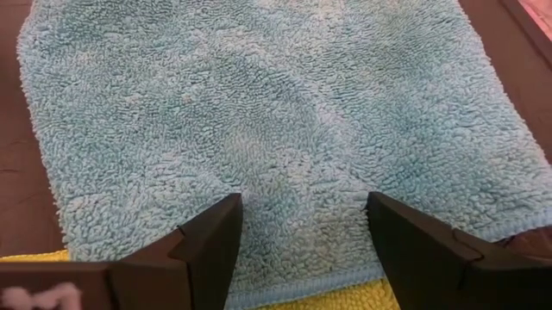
Depth-wise, along the approach, the turquoise towel at column 304, row 103 lies in front of the fingers by 46 millimetres.
